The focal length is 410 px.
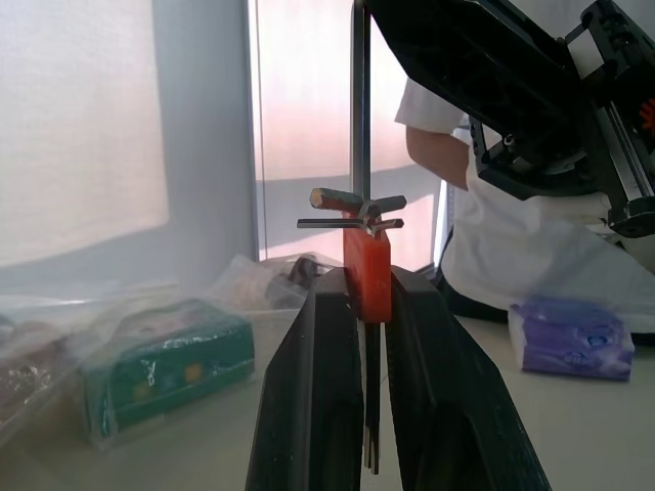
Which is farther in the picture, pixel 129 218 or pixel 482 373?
pixel 129 218

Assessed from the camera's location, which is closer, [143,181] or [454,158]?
[454,158]

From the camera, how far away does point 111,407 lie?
0.37 m

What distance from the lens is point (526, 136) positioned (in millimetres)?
139

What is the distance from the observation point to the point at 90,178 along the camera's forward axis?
2.410ft

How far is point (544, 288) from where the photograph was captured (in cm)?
59.1

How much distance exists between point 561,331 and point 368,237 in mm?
543

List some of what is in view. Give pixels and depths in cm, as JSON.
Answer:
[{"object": "white shirt", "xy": [512, 257], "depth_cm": 61.7}, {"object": "holder", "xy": [367, 270], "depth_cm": 8.2}]

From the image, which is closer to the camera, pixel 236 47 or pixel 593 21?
pixel 593 21

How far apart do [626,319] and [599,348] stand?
97mm

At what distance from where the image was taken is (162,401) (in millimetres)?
404

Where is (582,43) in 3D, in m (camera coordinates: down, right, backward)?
(-0.068, 0.082, -0.129)

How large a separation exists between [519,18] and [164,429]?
1.417 ft

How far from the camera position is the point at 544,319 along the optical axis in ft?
1.79

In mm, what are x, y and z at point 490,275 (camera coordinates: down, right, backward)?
(39, 264, -663)

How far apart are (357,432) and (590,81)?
0.420ft

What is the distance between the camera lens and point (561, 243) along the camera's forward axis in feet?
1.82

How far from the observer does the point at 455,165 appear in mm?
681
